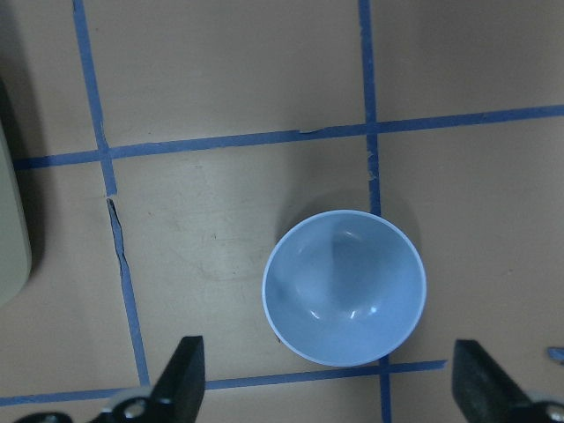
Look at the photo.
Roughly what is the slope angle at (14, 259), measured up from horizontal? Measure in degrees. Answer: Roughly 43°.
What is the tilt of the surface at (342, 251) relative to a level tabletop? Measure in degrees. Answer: Roughly 2°.
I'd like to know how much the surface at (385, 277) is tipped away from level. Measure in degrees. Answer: Roughly 48°.
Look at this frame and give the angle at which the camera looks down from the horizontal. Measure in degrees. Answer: Roughly 78°.
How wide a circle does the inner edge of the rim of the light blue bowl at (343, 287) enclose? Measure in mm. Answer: Roughly 124 mm.
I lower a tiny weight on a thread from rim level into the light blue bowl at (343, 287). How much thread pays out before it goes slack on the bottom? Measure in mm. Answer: Roughly 49 mm.
